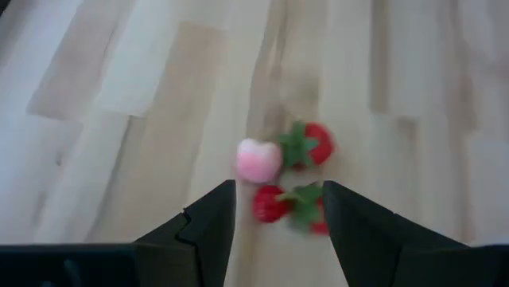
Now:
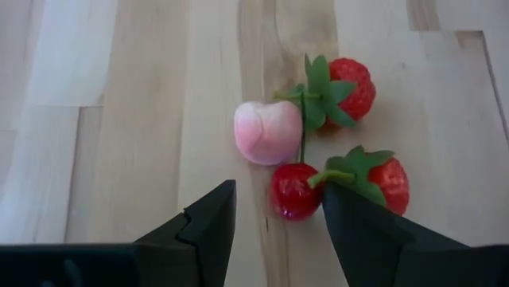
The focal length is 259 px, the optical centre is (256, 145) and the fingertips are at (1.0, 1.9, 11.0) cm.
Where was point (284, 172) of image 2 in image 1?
[265, 189]
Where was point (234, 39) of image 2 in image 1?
[247, 89]
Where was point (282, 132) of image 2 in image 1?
[268, 164]
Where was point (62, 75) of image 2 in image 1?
[122, 90]
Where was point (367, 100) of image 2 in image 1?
[326, 153]
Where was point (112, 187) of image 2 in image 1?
[141, 179]
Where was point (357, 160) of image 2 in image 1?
[309, 191]
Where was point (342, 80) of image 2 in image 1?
[312, 138]
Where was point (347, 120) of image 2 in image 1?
[311, 163]
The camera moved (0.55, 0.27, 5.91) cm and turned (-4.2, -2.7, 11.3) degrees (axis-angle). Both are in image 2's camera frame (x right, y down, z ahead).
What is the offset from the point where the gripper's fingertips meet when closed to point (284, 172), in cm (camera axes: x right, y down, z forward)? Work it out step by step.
Same point in image 1: (265, 189)
Lens distortion: small
Corrected for the turn = (265, 189) rotated by (4.2, 2.7, -11.3) degrees = (284, 166)
Shift in y = 166 − 172 = -6 px, too small to triangulate
Estimated depth ≈ 11.4 cm
Right of the camera = (x − centre x) × depth / focal length = (284 − 256) × 11.4 / 259 = 1.2 cm
Down from the camera = (y − centre y) × depth / focal length = (172 − 145) × 11.4 / 259 = 1.2 cm
Offset = (right, down, depth) − fingertips = (1.2, 1.2, 11.4) − (1.0, 1.9, 11.0) = (0.2, -0.7, 0.4) cm
Between the fingers? maybe
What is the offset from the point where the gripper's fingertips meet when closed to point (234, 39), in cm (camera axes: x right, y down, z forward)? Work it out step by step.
Same point in image 1: (247, 89)
Lens distortion: small
Corrected for the turn = (247, 89) rotated by (4.2, 2.7, -11.3) degrees = (246, 71)
Shift in y = 71 − 39 = 32 px
Pixels from centre = 71 − 145 = -74 px
Depth = (focal length × move down − pixels from centre × move ahead) / shift = (259 × 0.27 − (-74) × 5.91) / 32 = (69.93 − (-437.34)) / 32 = 507.27 / 32 = 15.9 cm
Right of the camera = (x − centre x) × depth / focal length = (234 − 256) × 15.9 / 259 = -1.4 cm
Down from the camera = (y − centre y) × depth / focal length = (39 − 145) × 15.9 / 259 = -6.5 cm
Offset = (right, down, depth) − fingertips = (-1.4, -6.5, 15.9) − (1.0, 1.9, 11.0) = (-2.4, -8.4, 4.9) cm
Between the fingers? no
